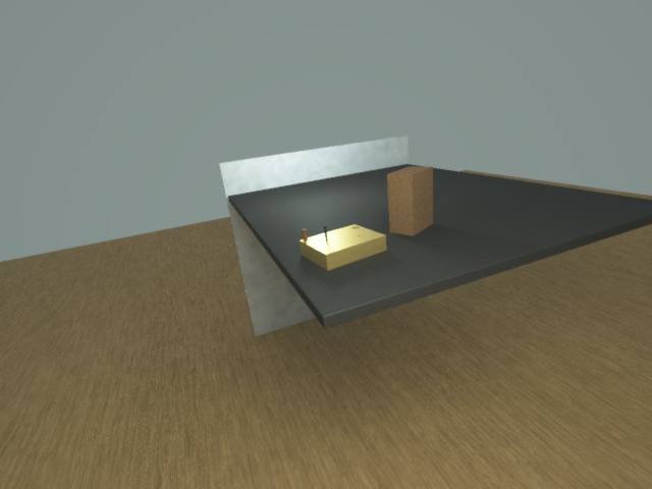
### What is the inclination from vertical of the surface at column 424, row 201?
0°

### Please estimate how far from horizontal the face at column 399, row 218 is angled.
90°

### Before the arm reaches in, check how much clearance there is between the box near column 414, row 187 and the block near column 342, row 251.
101 millimeters

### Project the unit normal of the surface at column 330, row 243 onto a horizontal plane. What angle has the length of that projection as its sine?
2°

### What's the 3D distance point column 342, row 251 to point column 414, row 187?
298 millimeters

